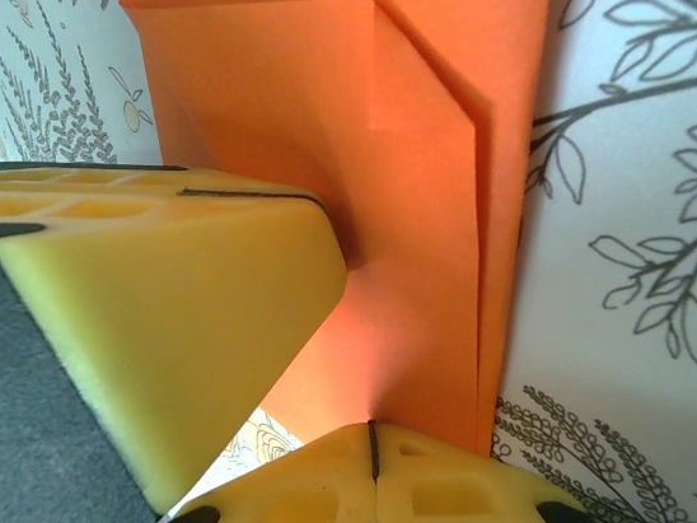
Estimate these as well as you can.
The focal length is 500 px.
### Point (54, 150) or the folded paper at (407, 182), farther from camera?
point (54, 150)

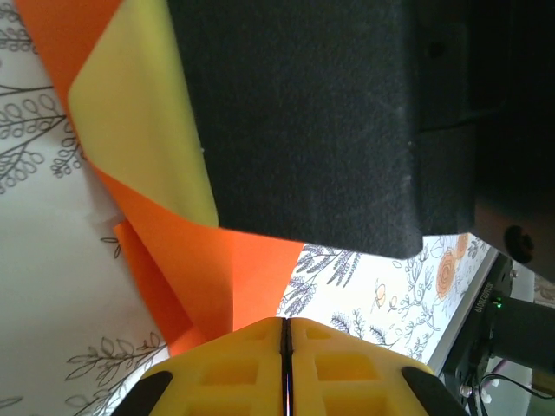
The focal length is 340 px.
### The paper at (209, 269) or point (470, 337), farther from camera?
point (470, 337)

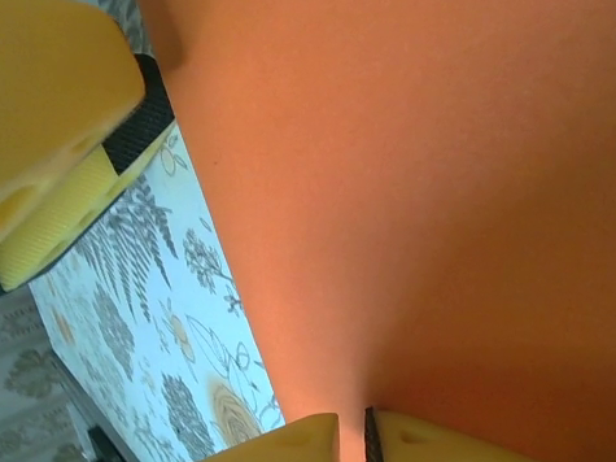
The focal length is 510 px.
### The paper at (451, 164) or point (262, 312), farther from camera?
point (262, 312)

